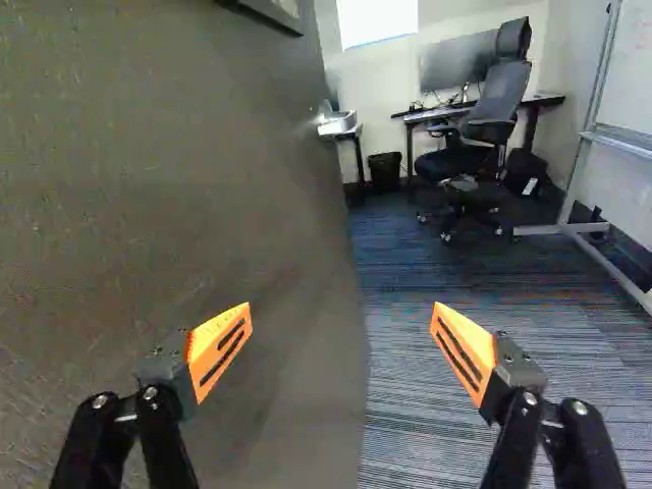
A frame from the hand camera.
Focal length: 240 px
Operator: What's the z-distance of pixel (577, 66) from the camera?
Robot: About 5.5 feet.
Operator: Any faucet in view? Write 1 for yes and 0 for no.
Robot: 0
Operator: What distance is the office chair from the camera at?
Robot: About 5.2 feet.
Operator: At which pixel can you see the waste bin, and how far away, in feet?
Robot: (385, 173), 8.9 feet
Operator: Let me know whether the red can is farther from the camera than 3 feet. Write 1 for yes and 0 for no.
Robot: This photo doesn't show any red can.
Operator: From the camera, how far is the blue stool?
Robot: I can't find the blue stool in this picture.
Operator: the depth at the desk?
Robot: About 7.3 feet.
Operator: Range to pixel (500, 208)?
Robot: About 6.9 feet.
